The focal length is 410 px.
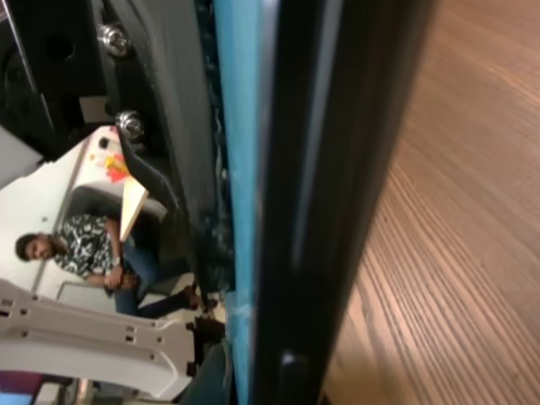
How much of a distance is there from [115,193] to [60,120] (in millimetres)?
2577

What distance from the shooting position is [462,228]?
374 millimetres

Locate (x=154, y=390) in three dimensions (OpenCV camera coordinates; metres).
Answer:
(-0.113, 0.184, 0.395)

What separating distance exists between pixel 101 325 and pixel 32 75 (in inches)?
12.23

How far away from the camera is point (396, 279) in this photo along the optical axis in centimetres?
42.2

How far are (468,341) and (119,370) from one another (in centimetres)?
31.0

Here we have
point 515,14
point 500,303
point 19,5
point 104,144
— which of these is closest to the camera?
point 19,5

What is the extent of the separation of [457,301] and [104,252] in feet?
8.144

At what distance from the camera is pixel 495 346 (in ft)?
1.045

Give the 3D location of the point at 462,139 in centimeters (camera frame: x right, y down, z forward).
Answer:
(18.7, -6.1, 40.2)

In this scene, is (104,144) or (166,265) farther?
(166,265)

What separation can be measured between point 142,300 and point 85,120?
246.7cm

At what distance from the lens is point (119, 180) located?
2.450 m

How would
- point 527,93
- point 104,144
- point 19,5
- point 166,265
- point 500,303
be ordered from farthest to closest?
point 166,265, point 104,144, point 527,93, point 500,303, point 19,5

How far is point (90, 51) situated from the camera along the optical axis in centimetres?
11.9

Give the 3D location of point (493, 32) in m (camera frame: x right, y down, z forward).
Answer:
(0.220, -0.168, 0.409)

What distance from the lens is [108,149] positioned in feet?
7.496

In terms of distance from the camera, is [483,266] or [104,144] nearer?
[483,266]

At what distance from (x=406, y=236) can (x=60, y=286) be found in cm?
293.1

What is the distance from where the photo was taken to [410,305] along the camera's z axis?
0.397 m

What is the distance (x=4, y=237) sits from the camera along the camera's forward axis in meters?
2.600

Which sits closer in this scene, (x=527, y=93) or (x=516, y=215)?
(x=516, y=215)

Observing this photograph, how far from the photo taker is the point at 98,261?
254.6 cm
